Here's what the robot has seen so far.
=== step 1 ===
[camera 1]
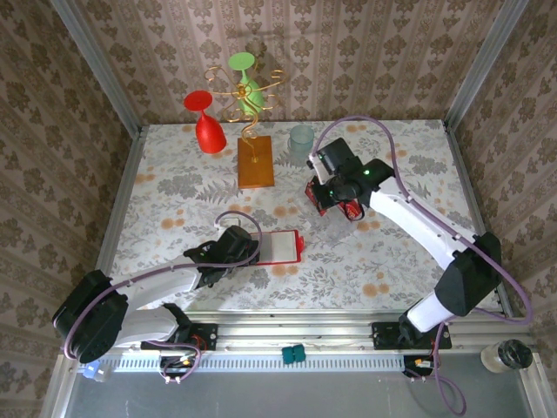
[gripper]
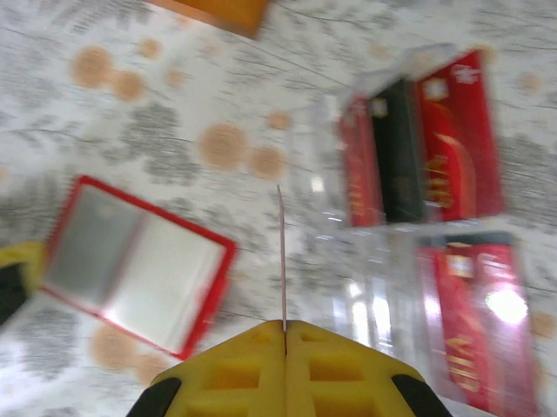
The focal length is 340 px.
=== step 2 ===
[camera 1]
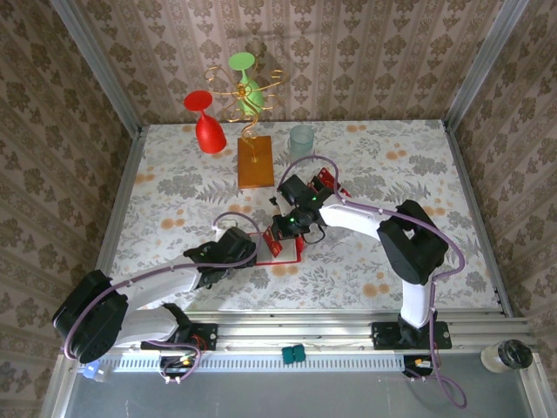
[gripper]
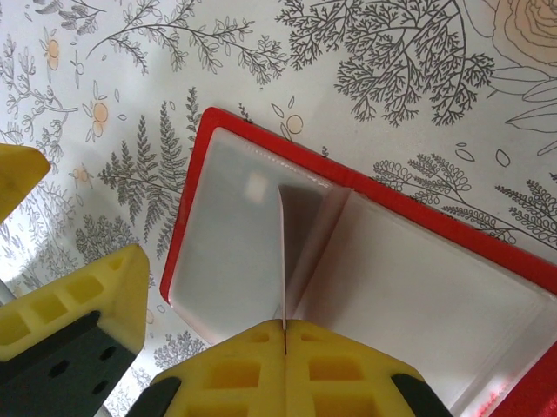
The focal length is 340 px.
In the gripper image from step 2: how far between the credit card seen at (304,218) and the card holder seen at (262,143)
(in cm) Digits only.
3.6
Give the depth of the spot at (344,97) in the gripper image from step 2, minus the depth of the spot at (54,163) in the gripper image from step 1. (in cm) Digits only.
-18.4
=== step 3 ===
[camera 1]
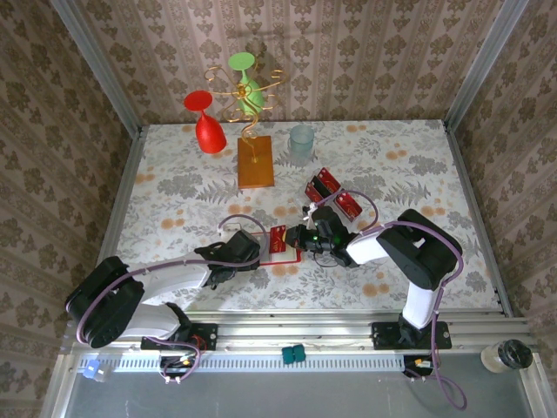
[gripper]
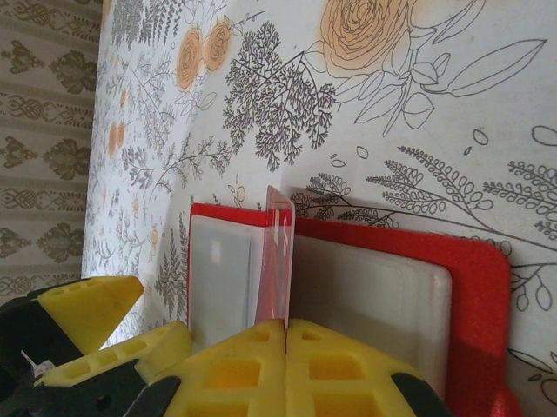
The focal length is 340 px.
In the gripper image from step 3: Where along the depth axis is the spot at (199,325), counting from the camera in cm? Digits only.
17.6
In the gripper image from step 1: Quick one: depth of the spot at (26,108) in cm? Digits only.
31.4
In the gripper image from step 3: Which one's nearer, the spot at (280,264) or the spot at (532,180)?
spot at (532,180)
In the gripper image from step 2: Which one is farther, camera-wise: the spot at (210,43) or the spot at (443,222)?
spot at (210,43)
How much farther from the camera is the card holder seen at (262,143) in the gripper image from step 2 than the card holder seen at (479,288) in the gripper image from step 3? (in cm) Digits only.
6.6
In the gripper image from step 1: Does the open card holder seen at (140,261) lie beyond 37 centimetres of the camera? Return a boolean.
False
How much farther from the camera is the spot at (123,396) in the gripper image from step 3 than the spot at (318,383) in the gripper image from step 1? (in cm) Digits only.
7.6
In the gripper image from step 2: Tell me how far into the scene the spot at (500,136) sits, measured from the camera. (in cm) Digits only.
10.2
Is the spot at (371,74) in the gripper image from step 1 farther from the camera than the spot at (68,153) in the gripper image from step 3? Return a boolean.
False
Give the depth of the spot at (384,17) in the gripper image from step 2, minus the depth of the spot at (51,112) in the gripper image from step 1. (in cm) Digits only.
-19.9
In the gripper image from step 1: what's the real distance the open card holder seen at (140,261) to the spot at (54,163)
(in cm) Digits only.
12.4
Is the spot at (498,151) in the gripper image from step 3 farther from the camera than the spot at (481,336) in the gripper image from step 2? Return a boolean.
False
